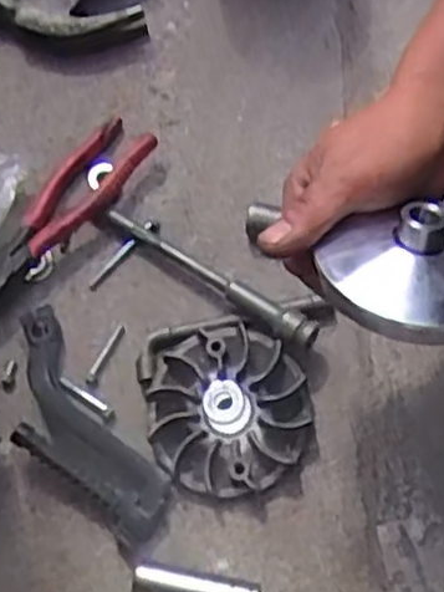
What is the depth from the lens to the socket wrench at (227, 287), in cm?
62.4
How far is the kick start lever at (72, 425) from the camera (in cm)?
57.6
